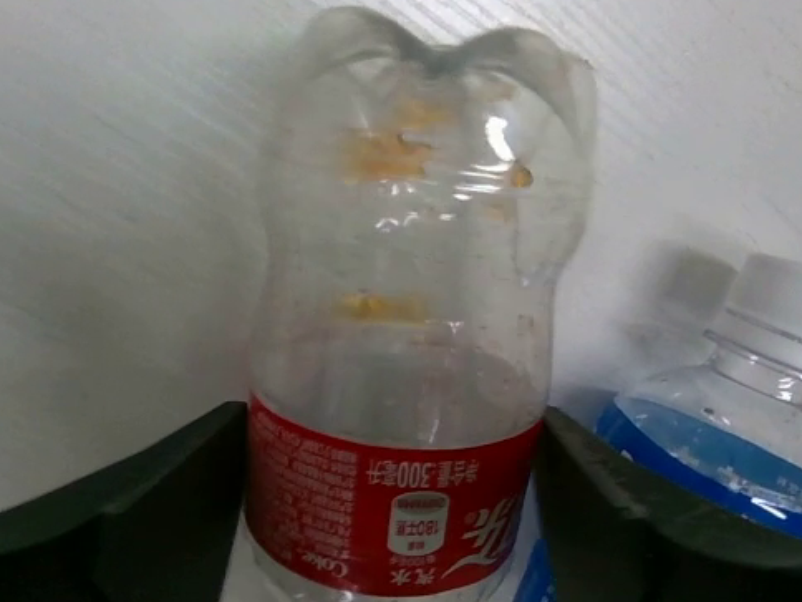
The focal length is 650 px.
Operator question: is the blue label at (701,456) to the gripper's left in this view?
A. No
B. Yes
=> A
